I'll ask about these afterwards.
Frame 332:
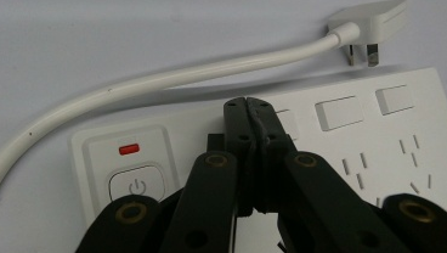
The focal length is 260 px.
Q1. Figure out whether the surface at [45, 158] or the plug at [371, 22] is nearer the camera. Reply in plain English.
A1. Of the plug at [371, 22] and the surface at [45, 158], the camera is closer to the surface at [45, 158].

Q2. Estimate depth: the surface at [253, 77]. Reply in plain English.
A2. The distance from the camera to the surface at [253, 77] is 0.149 metres.

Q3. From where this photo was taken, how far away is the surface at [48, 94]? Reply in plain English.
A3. The surface at [48, 94] appears at a camera distance of 0.112 metres.

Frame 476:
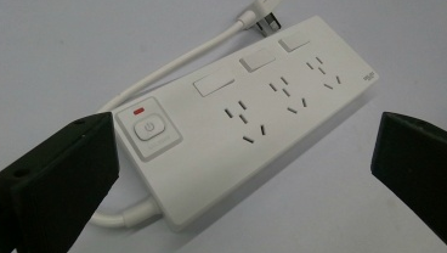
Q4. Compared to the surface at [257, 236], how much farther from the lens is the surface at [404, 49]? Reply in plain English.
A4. Subtracting the depth of the surface at [257, 236] from that of the surface at [404, 49] gives 0.114 metres.

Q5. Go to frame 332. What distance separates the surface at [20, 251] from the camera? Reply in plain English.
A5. The distance between the camera and the surface at [20, 251] comes out to 0.100 metres.

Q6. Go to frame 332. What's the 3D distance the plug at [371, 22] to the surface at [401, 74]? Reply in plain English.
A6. The Euclidean distance from the plug at [371, 22] to the surface at [401, 74] measures 0.039 metres.

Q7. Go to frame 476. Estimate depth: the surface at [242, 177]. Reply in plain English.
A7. From the lens, the surface at [242, 177] is about 0.169 metres away.

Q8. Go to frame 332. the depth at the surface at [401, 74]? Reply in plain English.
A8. From where the picture was taken, the surface at [401, 74] is about 0.155 metres away.

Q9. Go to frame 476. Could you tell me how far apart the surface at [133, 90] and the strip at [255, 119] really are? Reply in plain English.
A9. Between the surface at [133, 90] and the strip at [255, 119], the distance is 0.093 metres.

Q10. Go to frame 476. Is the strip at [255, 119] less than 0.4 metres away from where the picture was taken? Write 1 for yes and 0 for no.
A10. 1

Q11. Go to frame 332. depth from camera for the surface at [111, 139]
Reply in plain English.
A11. From the lens, the surface at [111, 139] is about 0.093 metres away.

